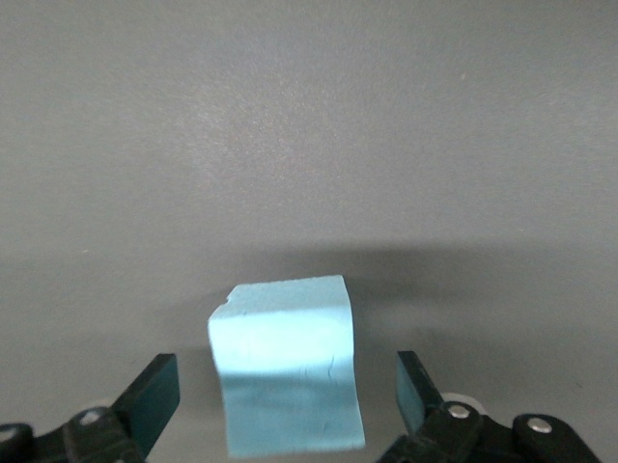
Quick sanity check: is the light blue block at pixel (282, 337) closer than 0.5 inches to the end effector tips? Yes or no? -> no
